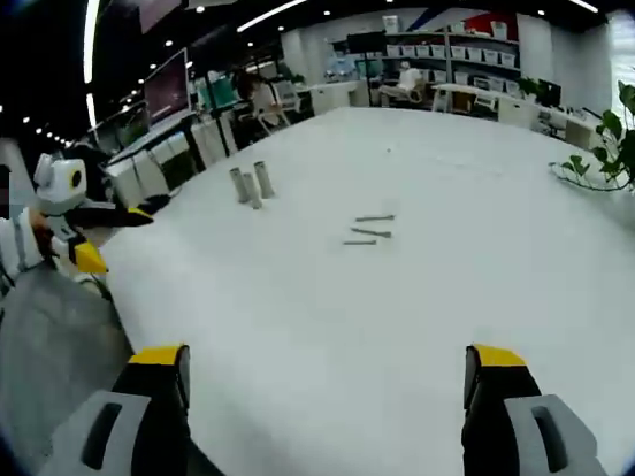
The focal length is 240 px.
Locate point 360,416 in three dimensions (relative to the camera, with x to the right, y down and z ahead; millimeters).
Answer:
(30, 127, 137)

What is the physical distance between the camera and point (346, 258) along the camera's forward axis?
269 mm

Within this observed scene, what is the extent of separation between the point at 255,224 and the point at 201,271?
0.109 m

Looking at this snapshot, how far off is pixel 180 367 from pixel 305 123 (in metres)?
0.965

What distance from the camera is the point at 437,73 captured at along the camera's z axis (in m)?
3.510

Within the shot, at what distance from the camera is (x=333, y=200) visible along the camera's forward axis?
373 mm

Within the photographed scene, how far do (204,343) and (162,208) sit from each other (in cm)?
43.1

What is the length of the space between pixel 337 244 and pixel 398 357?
15.4 cm

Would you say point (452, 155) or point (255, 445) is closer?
point (255, 445)

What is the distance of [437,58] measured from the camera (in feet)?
10.846

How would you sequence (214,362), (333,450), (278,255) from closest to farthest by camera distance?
1. (333,450)
2. (214,362)
3. (278,255)

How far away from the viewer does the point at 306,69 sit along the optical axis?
474.0cm

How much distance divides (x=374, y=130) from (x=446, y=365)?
2.220 ft

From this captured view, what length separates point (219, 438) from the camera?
5.11 inches

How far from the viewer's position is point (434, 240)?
264 mm

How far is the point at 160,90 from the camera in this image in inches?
25.39

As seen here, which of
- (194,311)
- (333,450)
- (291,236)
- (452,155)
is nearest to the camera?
(333,450)

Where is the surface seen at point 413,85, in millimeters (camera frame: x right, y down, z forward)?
(1599, -2566, 3286)

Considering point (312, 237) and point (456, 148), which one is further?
point (456, 148)

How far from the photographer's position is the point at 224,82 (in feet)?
5.081

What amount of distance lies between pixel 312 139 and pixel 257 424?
69.2 centimetres

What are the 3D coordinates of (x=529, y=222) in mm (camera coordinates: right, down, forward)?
(304, -24, 251)
